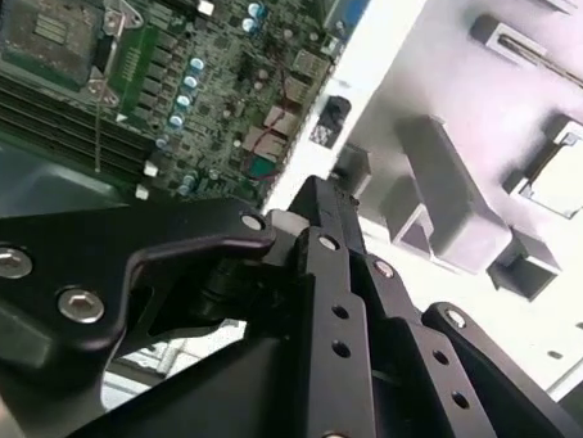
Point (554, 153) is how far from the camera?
about 13.8 inches
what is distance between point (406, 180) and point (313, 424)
about 12.9 inches
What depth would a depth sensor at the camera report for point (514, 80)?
about 13.4 inches
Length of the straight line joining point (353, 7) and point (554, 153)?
about 8.7 inches
